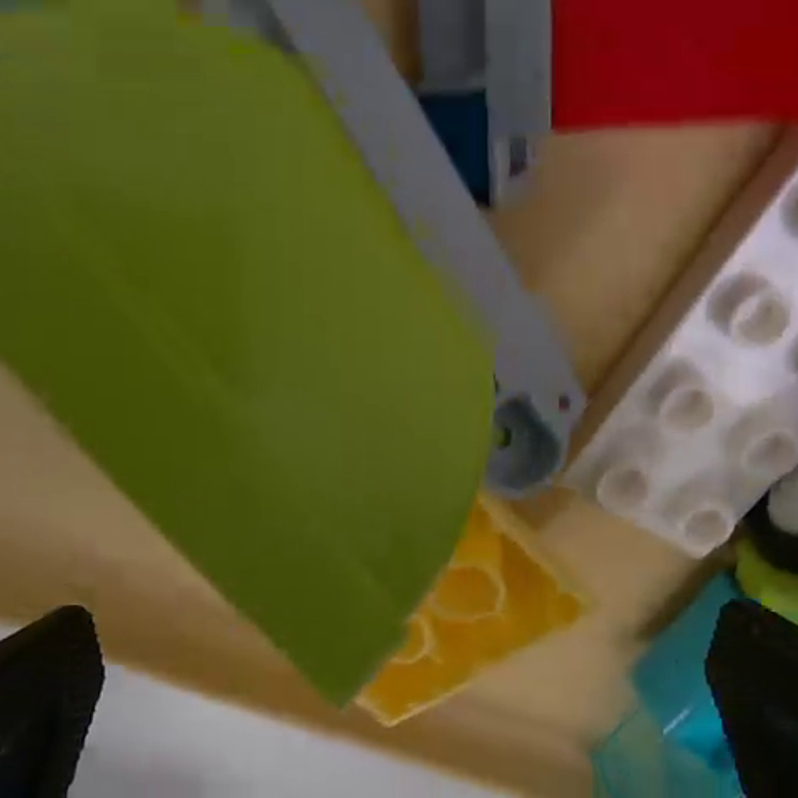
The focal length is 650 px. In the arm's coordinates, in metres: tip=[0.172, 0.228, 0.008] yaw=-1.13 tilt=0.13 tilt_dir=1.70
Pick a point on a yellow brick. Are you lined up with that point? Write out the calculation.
Yellow brick: at (472, 619)
Spot straight below the gripper: (428, 503)
Error right in the image ≈ 0.010 m
Error up in the image ≈ -0.012 m
Image right, in the arm's axes = (cos(yaw), sin(yaw)) = (cos(-1.13), sin(-1.13)) = (0.427, -0.904)
Image up, in the arm's axes = (-sin(yaw), cos(yaw)) = (0.904, 0.427)
Move = error right × image right + error up × image up = 0.010 × (0.427, -0.904) + (-0.012) × (0.904, 0.427) = (-0.007, -0.014) m
New position = tip + move = (0.172, 0.228) + (-0.007, -0.014) = (0.165, 0.214) m
Length of the move = √((-0.007)² + (-0.014)²) = 0.016 m
Lined up (within 0.02 m)? 0.016 < 0.02, so yes
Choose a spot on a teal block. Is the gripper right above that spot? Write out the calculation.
Teal block: at (672, 695)
Spot straight below the gripper: (428, 503)
Error right in the image ≈ 0.050 m
Error up in the image ≈ -0.036 m
Image right, in the arm's axes = (cos(yaw), sin(yaw)) = (cos(-1.13), sin(-1.13)) = (0.427, -0.904)
Image up, in the arm's axes = (-sin(yaw), cos(yaw)) = (0.904, 0.427)
Move = error right × image right + error up × image up = 0.050 × (0.427, -0.904) + (-0.036) × (0.904, 0.427) = (-0.011, -0.061) m
New position = tip + move = (0.172, 0.228) + (-0.011, -0.061) = (0.161, 0.167) m
Length of the move = √((-0.011)² + (-0.061)²) = 0.062 m
Lined up (within 0.02 m)? 0.062 ≥ 0.02, so no
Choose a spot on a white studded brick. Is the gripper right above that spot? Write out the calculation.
White studded brick: at (755, 313)
Spot straight below the gripper: (428, 503)
Error right in the image ≈ 0.049 m
Error up in the image ≈ 0.043 m
Image right, in the arm's axes = (cos(yaw), sin(yaw)) = (cos(-1.13), sin(-1.13)) = (0.427, -0.904)
Image up, in the arm's axes = (-sin(yaw), cos(yaw)) = (0.904, 0.427)
Move = error right × image right + error up × image up = 0.049 × (0.427, -0.904) + 0.043 × (0.904, 0.427) = (0.060, -0.026) m
New position = tip + move = (0.172, 0.228) + (0.060, -0.026) = (0.232, 0.202) m
Length of the move = √(0.060² + (-0.026)²) = 0.065 m
Lined up (within 0.02 m)? 0.065 ≥ 0.02, so no
